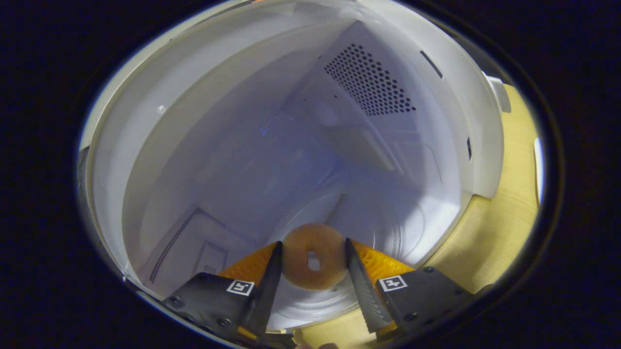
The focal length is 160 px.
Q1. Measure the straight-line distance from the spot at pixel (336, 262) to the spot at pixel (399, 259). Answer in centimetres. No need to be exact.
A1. 6 cm

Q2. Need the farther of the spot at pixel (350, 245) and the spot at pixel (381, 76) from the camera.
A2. the spot at pixel (350, 245)

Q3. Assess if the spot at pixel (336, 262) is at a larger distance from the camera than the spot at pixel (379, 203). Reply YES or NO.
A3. NO

